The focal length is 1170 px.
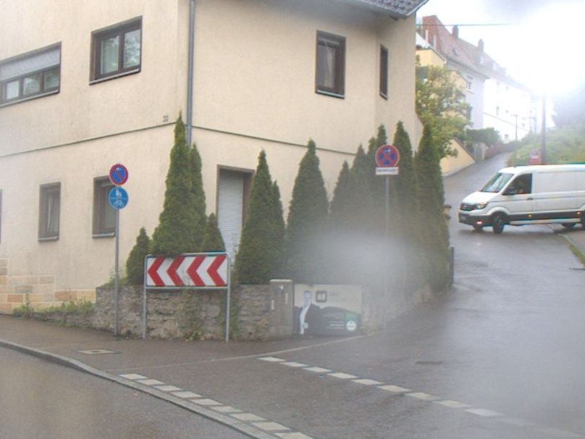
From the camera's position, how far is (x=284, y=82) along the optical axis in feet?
83.5

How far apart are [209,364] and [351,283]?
4347 mm

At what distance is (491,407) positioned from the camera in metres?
12.5

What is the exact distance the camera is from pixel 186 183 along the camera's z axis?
70.8ft

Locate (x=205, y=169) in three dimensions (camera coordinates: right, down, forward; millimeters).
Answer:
(-1770, -967, 23874)

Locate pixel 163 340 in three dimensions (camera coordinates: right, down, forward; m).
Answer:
(-2.31, 2.07, 20.79)

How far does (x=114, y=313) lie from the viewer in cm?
2303

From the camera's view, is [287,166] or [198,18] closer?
[198,18]

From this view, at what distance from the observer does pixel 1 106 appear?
28592 mm

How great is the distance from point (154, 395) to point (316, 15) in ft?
46.7

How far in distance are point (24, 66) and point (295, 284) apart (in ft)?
36.0

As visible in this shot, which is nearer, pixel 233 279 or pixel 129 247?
pixel 233 279

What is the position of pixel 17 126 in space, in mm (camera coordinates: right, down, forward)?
(-6655, -2146, 27963)

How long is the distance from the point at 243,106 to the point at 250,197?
71.7 inches

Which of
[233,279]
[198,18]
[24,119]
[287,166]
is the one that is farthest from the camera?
[24,119]

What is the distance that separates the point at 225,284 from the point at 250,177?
4.58m

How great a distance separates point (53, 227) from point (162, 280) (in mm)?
6192

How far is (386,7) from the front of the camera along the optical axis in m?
26.7

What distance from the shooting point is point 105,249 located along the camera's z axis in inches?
982

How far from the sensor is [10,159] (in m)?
28.1

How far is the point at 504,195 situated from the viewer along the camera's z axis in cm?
4364

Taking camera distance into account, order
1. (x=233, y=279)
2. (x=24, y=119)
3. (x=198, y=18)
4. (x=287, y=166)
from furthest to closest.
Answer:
(x=24, y=119), (x=287, y=166), (x=198, y=18), (x=233, y=279)

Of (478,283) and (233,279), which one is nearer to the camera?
(233,279)
